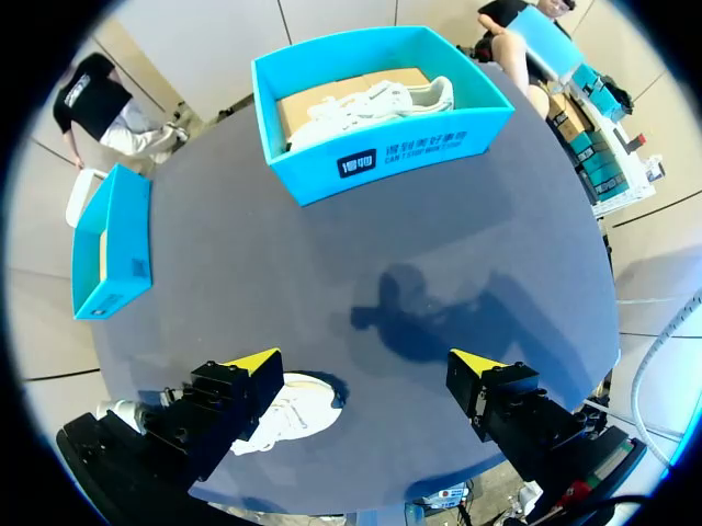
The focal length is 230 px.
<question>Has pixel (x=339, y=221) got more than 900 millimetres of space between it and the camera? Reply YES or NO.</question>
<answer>NO</answer>
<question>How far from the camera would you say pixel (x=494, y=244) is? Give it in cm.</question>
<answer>35.7</answer>
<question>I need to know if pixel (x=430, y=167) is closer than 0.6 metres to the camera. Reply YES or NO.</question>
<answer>YES</answer>
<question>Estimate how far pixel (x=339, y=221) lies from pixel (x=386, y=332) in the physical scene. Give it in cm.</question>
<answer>19.0</answer>
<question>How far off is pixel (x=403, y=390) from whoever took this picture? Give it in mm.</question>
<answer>333</answer>
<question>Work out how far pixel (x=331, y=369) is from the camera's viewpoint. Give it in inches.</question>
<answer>13.3</answer>
